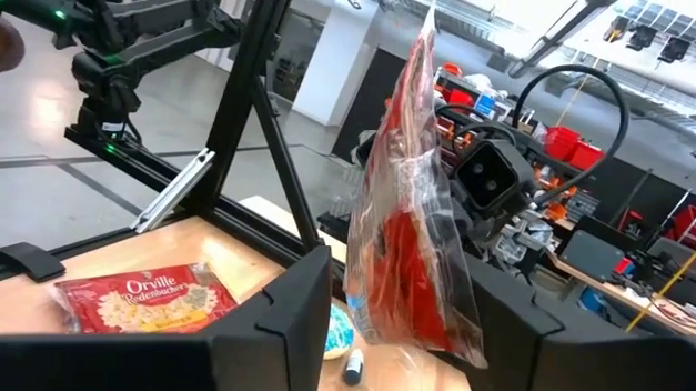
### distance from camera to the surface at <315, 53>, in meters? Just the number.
5.046

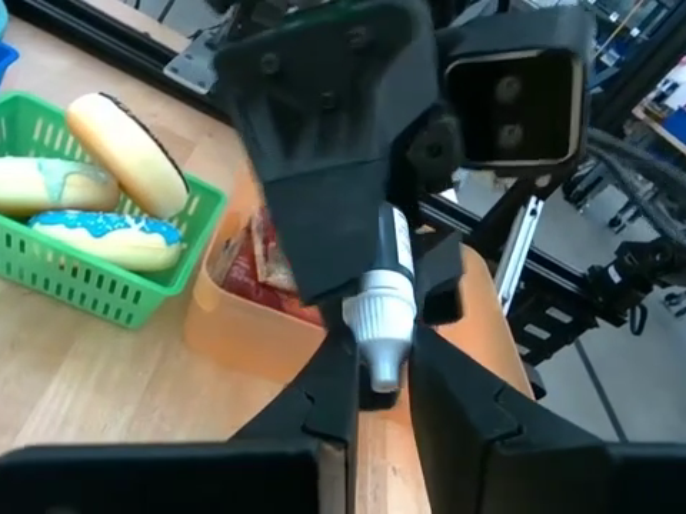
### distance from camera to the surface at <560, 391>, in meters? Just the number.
2.047

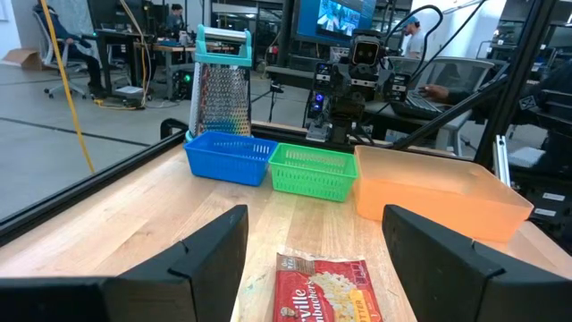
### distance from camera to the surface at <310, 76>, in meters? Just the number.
1.149

